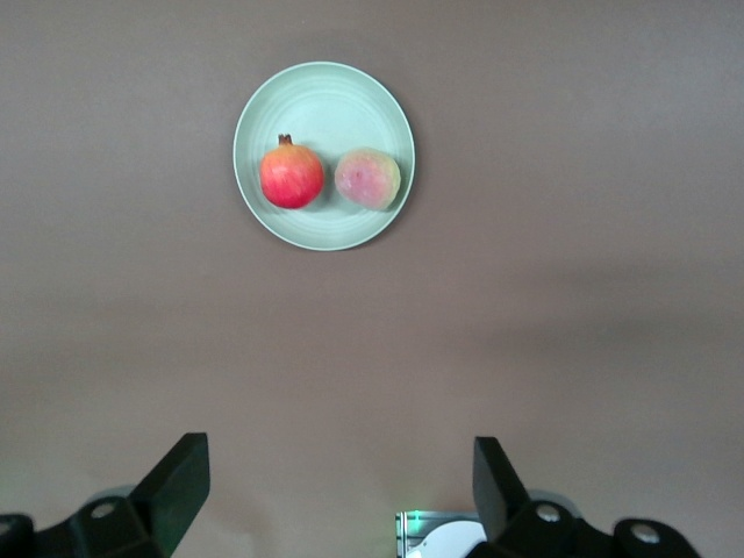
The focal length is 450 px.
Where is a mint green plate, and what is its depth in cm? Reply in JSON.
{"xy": [334, 109], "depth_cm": 56.5}
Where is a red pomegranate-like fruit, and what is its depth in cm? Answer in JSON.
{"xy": [291, 171], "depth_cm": 51.8}
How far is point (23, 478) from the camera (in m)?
0.742
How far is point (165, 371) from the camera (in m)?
0.676
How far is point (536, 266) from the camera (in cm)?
59.9
